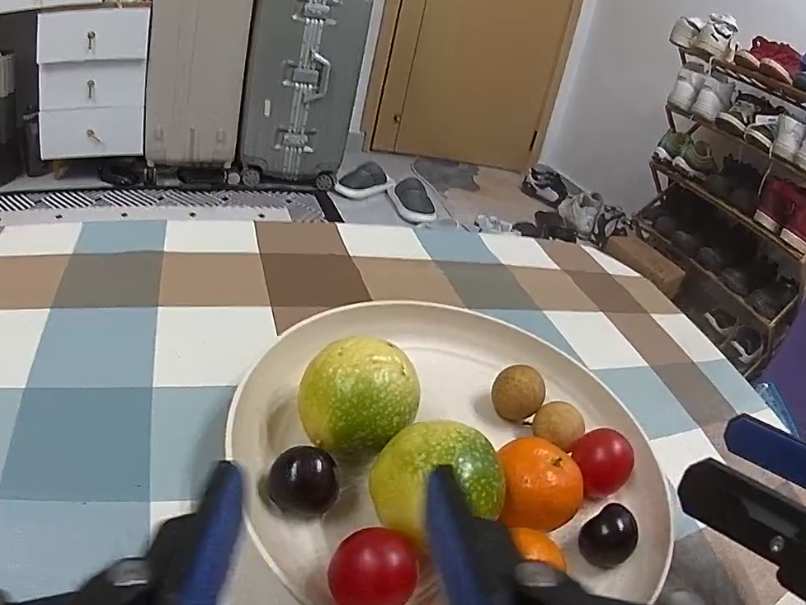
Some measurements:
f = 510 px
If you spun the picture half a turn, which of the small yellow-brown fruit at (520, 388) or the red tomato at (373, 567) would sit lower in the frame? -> the small yellow-brown fruit
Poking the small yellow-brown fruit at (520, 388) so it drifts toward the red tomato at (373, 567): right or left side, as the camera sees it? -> right
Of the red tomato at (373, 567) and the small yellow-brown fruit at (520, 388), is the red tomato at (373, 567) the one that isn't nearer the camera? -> no
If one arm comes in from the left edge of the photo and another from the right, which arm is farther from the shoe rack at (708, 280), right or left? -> left
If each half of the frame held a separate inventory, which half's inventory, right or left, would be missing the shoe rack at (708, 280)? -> left
